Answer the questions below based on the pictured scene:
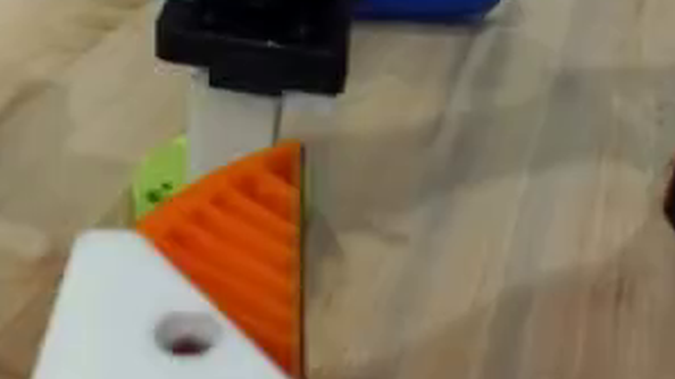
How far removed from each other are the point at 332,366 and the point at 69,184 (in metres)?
0.171

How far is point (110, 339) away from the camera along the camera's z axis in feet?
0.415

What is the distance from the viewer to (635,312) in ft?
1.305

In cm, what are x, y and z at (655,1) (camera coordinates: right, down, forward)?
(25.1, -15.0, 65.8)

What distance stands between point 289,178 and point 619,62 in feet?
1.518

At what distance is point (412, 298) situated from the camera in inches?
15.32

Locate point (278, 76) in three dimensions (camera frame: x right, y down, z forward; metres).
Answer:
(-0.020, -0.038, 0.274)

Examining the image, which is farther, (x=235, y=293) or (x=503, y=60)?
(x=503, y=60)

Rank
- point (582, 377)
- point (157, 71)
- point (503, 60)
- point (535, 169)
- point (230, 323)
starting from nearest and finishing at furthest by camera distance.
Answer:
point (230, 323) < point (582, 377) < point (535, 169) < point (157, 71) < point (503, 60)

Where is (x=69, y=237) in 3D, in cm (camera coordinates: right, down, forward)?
(-12.9, 2.3, 39.4)

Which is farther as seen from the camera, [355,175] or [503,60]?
[503,60]

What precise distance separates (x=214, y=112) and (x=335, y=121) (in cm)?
19.6

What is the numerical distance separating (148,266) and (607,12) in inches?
22.36

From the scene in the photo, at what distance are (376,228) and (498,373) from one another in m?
0.097

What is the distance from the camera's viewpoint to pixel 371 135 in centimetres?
48.2

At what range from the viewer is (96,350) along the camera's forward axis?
0.124 metres

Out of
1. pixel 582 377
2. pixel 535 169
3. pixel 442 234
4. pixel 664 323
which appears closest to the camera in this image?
pixel 582 377

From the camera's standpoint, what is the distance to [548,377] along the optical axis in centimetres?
36.3

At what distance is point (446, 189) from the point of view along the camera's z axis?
1.480 feet

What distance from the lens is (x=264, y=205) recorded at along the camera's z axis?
0.165m

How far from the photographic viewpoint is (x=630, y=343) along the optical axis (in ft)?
1.256

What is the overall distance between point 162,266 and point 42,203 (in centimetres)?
29.2

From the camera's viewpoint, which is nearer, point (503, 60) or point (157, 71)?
point (157, 71)
